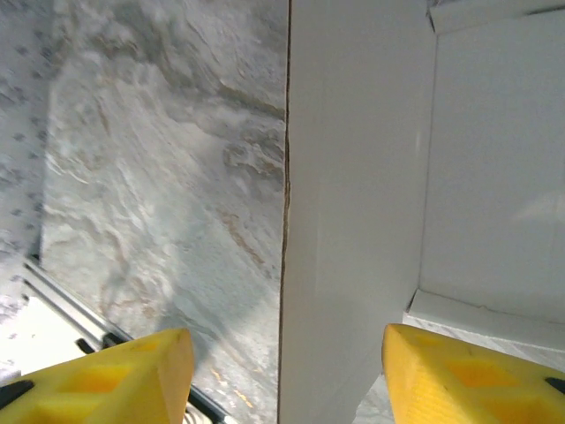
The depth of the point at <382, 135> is 16.6 cm.
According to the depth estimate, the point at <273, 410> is 35.2 cm from the camera.
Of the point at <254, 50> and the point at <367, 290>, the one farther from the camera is the point at <254, 50>.
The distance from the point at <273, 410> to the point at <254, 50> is 34.8 cm.
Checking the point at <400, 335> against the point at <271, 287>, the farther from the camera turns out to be the point at <271, 287>.
